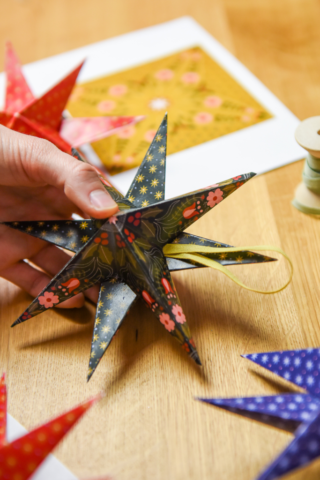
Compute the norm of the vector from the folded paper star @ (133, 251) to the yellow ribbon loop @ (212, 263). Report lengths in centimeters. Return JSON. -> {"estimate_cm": 4.8}
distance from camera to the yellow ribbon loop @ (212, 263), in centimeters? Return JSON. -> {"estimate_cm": 30.0}
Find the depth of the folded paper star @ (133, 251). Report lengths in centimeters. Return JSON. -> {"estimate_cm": 28.7}
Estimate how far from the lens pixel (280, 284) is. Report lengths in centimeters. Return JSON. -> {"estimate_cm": 33.2}
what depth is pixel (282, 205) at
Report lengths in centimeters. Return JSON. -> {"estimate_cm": 37.0}
